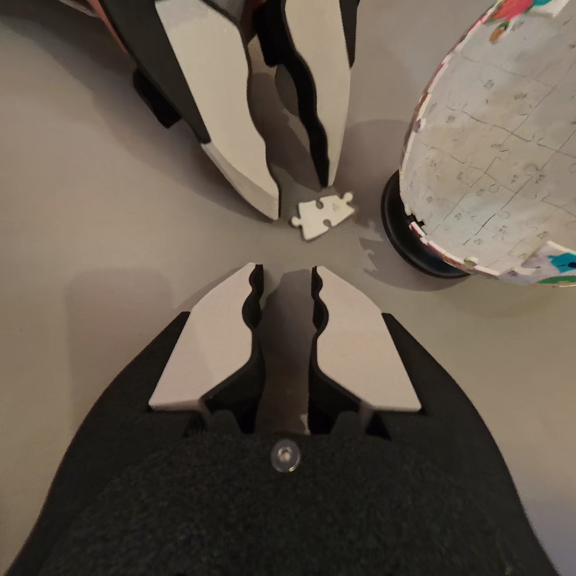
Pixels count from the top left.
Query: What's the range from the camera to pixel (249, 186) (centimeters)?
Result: 12.4 centimeters
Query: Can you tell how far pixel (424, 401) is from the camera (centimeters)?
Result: 6.3 centimeters
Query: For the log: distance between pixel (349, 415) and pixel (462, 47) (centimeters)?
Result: 14.2 centimeters
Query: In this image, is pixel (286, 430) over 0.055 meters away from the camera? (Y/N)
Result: Y
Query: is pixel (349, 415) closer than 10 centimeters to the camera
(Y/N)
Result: Y
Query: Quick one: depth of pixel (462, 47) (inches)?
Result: 3.7 inches
